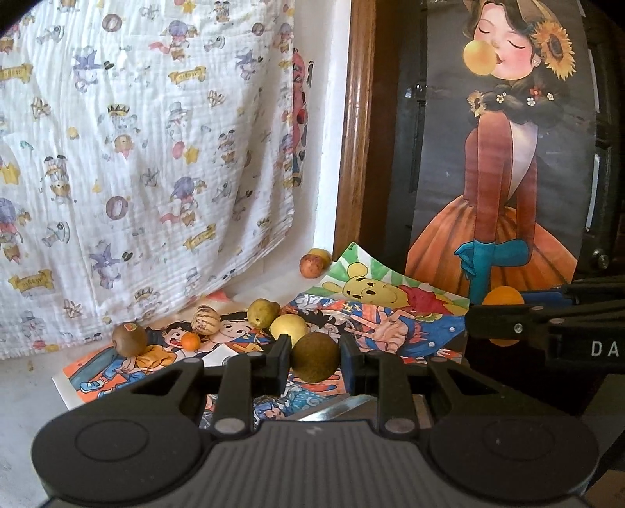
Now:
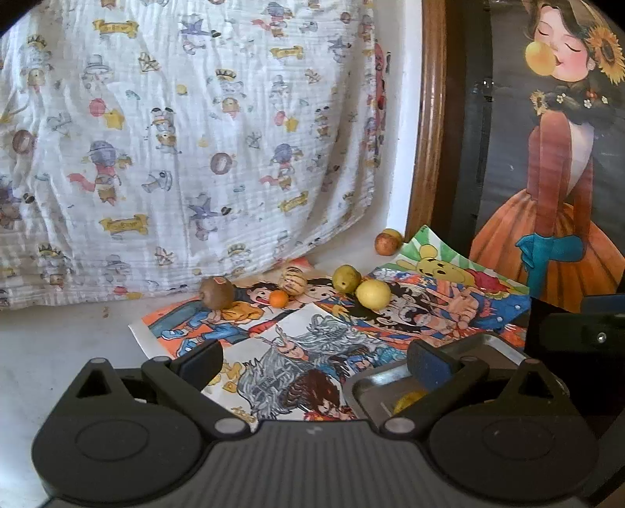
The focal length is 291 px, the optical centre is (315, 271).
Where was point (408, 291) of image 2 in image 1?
[331, 319]
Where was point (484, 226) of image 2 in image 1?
[420, 236]
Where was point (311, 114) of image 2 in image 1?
[214, 140]
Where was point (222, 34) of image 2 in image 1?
[115, 64]
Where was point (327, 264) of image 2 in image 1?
[248, 294]
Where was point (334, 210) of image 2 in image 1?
[249, 239]
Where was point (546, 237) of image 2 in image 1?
[487, 243]
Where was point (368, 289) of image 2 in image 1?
[281, 326]
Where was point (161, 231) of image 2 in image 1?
[66, 284]
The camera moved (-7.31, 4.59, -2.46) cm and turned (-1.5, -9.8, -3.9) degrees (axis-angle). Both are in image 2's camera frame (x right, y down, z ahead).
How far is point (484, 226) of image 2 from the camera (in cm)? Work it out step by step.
Same point in image 1: (420, 236)
Lens distortion: too large to triangulate
Depth ≈ 87.3 cm
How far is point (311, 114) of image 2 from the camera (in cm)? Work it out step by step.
Same point in image 1: (214, 140)
Lens distortion: too large to triangulate
Depth ≈ 48.8 cm
